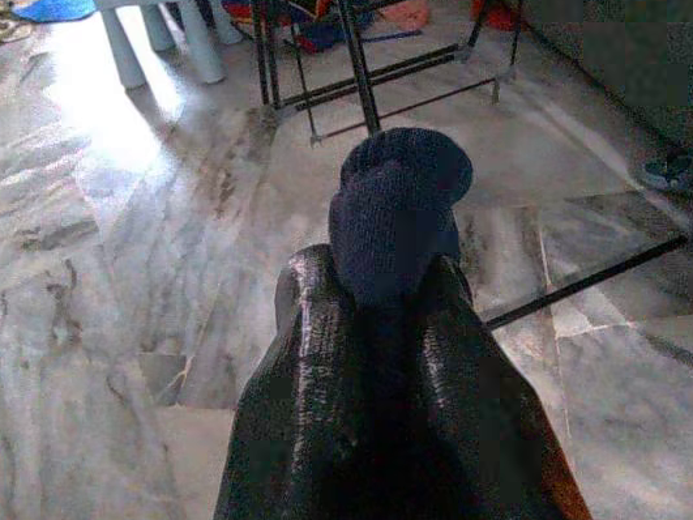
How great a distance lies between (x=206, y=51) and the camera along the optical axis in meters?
1.414

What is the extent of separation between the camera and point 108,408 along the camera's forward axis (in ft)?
2.793

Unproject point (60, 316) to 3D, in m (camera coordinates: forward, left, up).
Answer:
(0.980, 0.533, -0.106)

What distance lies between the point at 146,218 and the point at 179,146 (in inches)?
9.82

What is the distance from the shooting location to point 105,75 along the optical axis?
157.7 cm

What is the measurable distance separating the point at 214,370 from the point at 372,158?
84.7 cm

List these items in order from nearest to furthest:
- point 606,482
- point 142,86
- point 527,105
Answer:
1. point 606,482
2. point 527,105
3. point 142,86

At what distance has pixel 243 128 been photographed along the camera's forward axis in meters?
1.315

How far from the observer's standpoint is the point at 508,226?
1.012 metres

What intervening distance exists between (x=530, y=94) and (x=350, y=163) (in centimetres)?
132.7

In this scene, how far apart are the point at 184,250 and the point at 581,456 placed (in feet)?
2.552

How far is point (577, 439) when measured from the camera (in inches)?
29.26

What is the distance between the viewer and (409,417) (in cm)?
6.6

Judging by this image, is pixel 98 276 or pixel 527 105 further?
pixel 527 105

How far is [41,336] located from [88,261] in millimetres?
178

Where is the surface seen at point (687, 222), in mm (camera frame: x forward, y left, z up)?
(979, -624, 68)

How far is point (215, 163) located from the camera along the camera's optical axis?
123.2 cm

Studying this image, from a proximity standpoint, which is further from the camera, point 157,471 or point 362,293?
point 157,471

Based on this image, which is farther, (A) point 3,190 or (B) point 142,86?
(B) point 142,86

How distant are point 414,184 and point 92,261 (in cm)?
112.2

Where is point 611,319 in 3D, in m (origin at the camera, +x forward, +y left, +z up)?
(0.860, -0.426, -0.096)

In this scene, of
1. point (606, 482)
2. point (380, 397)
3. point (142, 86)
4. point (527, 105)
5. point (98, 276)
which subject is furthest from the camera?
point (142, 86)

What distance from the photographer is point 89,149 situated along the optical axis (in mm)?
1328
